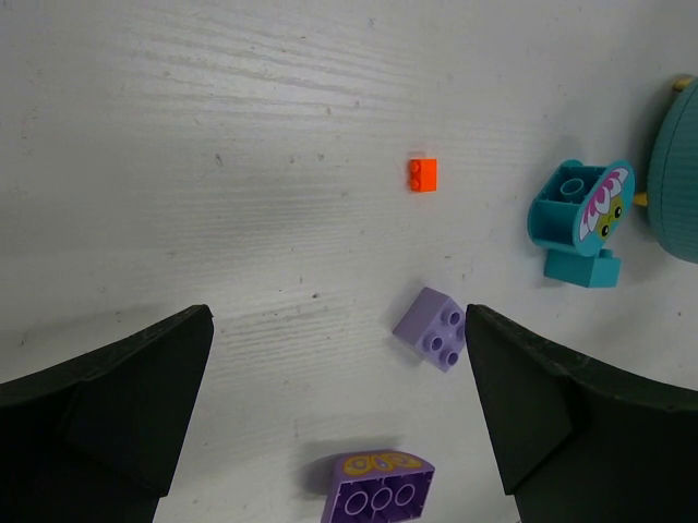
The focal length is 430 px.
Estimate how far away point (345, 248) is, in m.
0.201
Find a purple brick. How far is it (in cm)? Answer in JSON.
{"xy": [380, 501], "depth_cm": 22.4}
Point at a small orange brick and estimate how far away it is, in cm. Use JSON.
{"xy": [423, 174], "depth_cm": 20.6}
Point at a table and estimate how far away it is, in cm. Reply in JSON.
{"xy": [219, 163], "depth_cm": 16.4}
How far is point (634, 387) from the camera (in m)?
0.075
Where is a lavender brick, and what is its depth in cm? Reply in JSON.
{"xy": [434, 327], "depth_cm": 21.6}
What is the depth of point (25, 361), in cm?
14.6
